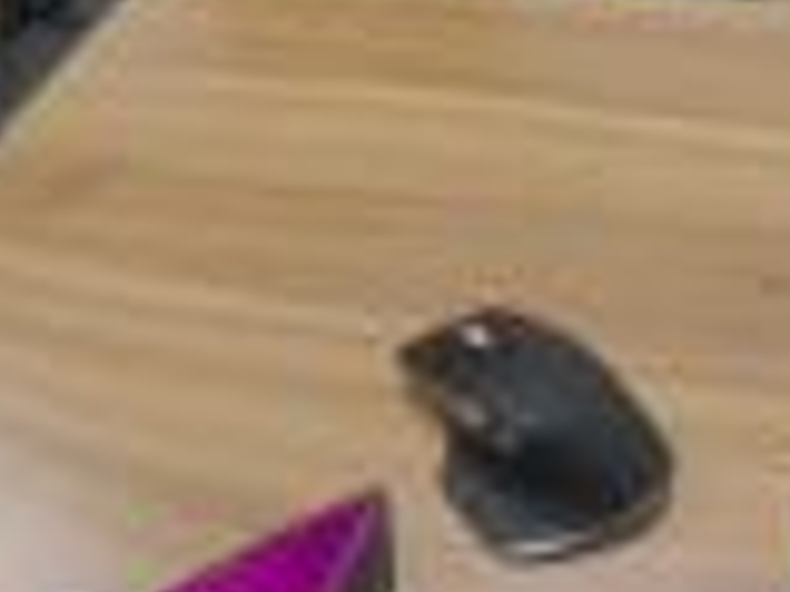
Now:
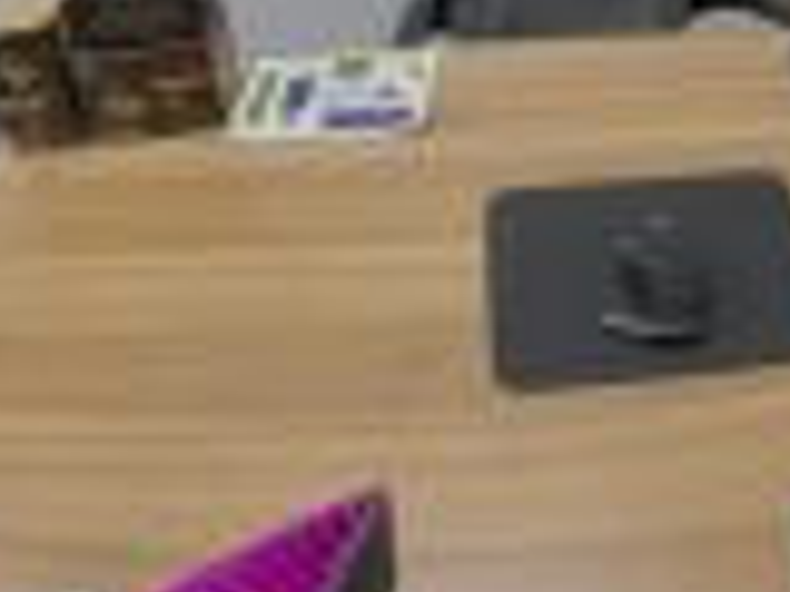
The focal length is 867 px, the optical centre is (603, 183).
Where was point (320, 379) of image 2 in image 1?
[627, 289]
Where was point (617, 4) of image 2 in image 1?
out of view
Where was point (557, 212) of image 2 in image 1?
out of view
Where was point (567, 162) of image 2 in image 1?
out of view
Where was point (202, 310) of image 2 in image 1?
[450, 169]
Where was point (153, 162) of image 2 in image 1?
out of view
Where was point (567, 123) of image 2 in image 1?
out of view
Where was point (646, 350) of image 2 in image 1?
out of view
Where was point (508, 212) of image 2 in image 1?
out of view
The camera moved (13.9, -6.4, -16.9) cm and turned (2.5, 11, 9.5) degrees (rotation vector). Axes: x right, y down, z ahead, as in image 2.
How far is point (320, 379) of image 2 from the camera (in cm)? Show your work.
Match in image 1: (627, 289)
Lens distortion: too large to triangulate
Depth ≈ 56.3 cm
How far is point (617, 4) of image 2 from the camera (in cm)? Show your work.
Match in image 1: out of view, so can't triangulate
Depth ≈ 124.0 cm
